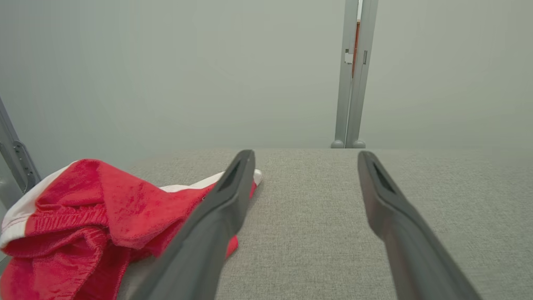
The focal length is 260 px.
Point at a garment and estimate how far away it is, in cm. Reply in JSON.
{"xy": [95, 220], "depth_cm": 19.9}
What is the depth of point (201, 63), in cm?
68.4
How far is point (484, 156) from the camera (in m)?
0.458
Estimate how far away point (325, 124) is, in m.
0.769
